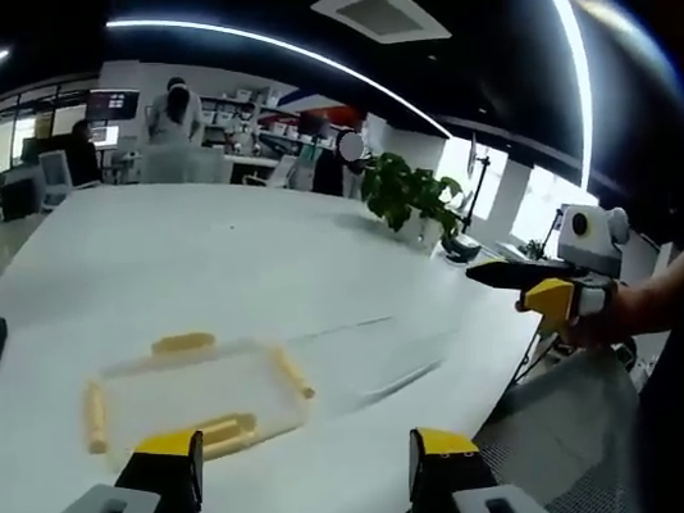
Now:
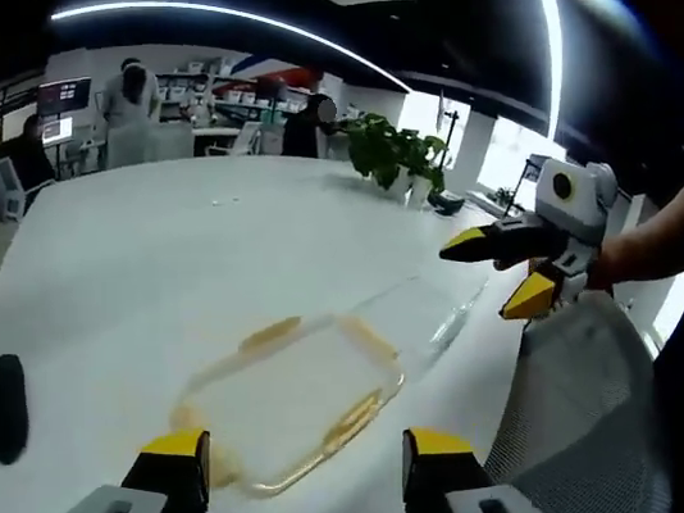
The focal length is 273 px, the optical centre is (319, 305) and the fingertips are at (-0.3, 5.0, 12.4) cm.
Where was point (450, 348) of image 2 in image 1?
[394, 395]
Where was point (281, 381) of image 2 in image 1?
[179, 390]
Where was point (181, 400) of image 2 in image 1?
[94, 383]
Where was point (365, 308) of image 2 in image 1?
[308, 341]
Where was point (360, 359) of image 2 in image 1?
[267, 391]
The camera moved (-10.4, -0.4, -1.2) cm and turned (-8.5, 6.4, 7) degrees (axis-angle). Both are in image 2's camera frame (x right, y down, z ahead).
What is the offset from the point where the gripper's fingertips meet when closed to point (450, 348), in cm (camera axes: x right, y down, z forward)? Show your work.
Match in image 1: (394, 395)
Lens distortion: too large to triangulate
Depth ≈ 29.6 cm
Right of the camera ≈ 15.7 cm
Down from the camera ≈ 5.1 cm
From the fingertips = (right, down, depth) - fingertips = (15.7, 5.1, 29.6) - (-0.3, 5.0, 12.4) = (16.0, 0.1, 17.2) cm
Between the fingers? no
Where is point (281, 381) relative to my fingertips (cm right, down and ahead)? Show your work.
Match in image 1: (179, 390)
Lens distortion: too large to triangulate
Depth ≈ 21.5 cm
Right of the camera ≈ -3.1 cm
Down from the camera ≈ 6.2 cm
From the fingertips = (right, down, depth) - fingertips = (-3.1, 6.2, 21.5) - (-0.3, 5.0, 12.4) = (-2.8, 1.2, 9.1) cm
Between the fingers? no
